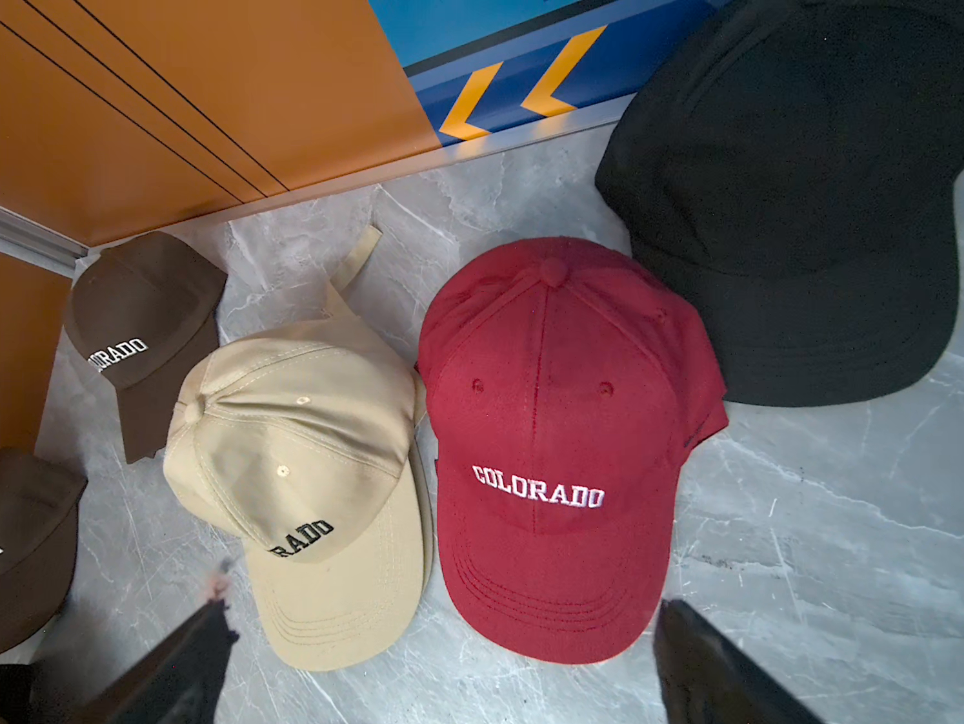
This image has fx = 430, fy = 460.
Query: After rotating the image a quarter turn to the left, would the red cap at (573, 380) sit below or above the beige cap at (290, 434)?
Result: above
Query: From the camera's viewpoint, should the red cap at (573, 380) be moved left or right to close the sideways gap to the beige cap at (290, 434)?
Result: left
